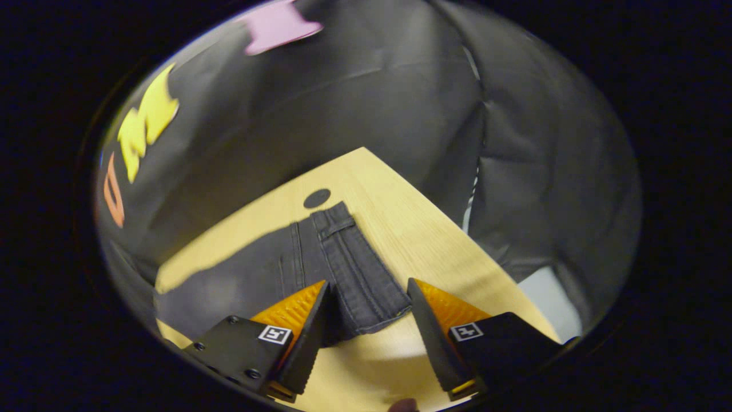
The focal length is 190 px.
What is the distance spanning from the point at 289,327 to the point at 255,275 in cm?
16.5

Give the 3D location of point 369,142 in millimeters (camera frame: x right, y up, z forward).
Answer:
(5, 188, 413)

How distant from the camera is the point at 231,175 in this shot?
1.127 ft

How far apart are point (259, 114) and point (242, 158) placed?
4.69 inches

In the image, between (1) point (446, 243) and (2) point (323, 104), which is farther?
(2) point (323, 104)

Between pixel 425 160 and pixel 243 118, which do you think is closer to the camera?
pixel 243 118

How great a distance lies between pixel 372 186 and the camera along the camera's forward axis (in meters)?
0.25

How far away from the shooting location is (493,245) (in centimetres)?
73.7

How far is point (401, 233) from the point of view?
172 mm

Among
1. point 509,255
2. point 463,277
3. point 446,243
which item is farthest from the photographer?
point 509,255

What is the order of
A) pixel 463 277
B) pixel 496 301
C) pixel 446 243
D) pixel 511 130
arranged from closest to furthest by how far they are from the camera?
1. pixel 496 301
2. pixel 463 277
3. pixel 446 243
4. pixel 511 130

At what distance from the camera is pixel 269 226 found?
0.926 ft

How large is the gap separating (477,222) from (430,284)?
777 millimetres

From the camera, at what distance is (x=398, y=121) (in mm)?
390

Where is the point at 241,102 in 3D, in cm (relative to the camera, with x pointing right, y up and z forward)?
(-26.1, 25.4, 24.3)

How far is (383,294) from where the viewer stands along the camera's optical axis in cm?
12.5

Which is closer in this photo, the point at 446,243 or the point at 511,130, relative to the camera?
the point at 446,243

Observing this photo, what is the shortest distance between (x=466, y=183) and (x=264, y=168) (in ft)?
2.18

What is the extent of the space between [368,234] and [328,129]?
1.012 feet

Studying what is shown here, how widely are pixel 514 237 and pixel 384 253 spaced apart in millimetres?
825

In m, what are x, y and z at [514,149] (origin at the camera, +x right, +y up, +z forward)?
(0.481, 0.230, 0.422)

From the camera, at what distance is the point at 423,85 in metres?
0.33

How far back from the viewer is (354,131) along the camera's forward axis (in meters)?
0.39
